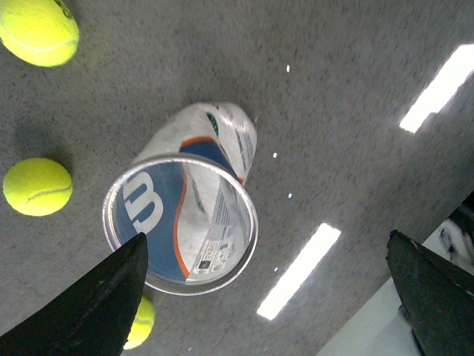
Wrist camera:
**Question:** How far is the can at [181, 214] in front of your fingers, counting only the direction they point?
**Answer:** approx. 0.057 meters

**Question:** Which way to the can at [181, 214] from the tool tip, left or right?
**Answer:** left

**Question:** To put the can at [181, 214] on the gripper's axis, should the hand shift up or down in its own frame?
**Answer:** down

